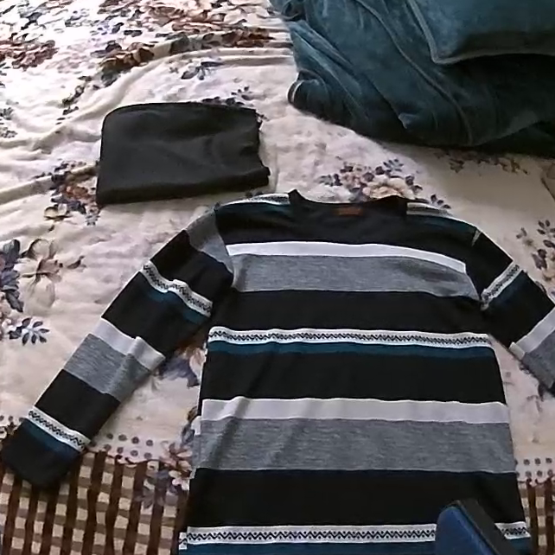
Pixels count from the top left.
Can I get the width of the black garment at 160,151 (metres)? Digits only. 0.33
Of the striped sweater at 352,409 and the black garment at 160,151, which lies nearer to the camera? striped sweater
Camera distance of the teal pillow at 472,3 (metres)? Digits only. 0.85
